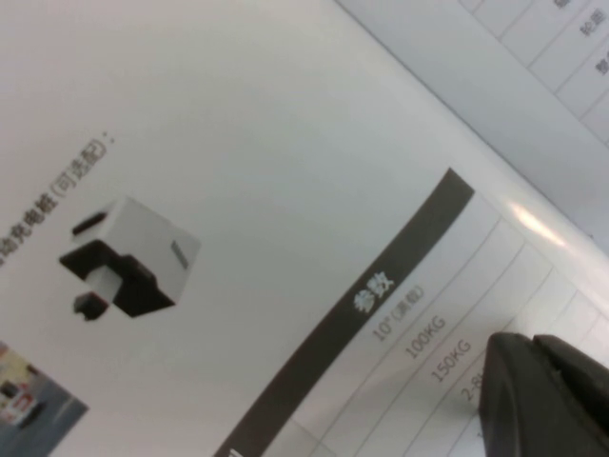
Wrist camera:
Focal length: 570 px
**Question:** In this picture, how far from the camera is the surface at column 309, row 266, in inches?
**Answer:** 4.7

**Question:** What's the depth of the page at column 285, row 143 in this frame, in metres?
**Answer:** 0.121

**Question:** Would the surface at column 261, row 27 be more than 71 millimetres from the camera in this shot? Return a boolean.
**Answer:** True

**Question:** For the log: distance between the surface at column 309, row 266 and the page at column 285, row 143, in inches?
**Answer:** 1.0

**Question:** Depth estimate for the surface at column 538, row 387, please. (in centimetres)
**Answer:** 8.9

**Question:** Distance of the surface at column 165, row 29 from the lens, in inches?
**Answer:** 4.6

